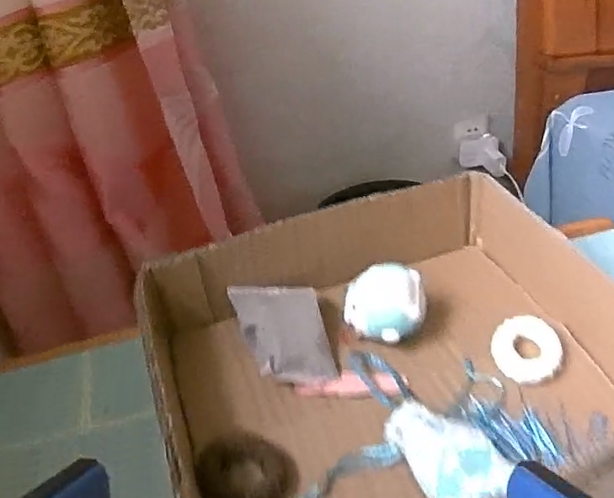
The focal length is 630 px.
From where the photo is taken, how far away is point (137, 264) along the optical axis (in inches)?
27.89

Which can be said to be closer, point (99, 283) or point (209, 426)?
point (209, 426)

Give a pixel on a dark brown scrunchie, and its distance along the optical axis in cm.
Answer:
(244, 474), 31.2 cm

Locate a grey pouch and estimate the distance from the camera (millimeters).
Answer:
(286, 332), 387 millimeters

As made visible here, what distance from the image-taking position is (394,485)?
30.4cm

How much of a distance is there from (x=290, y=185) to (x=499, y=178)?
0.448 meters

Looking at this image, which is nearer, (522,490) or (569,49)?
(522,490)

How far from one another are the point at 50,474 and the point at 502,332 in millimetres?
295

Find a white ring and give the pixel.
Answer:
(525,350)

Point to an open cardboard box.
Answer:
(181, 426)

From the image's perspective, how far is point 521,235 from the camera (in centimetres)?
41.2

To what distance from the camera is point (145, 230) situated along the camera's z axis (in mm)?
707

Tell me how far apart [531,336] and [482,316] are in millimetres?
53

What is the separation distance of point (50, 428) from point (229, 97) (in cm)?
80.0

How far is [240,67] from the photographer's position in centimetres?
106.3

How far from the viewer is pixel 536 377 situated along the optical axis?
341 millimetres

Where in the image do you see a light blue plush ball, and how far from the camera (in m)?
(387, 304), 0.373 m

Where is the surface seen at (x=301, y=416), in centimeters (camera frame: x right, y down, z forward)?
(-0.3, 9.7, 35.3)

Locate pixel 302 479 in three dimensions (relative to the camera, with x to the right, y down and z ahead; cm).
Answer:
(-0.2, 12.1, 31.5)

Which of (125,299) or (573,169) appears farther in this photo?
(573,169)

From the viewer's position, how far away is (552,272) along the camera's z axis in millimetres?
385

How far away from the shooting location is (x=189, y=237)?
749 mm

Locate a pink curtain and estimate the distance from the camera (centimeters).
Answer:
(45,48), 58.4 centimeters
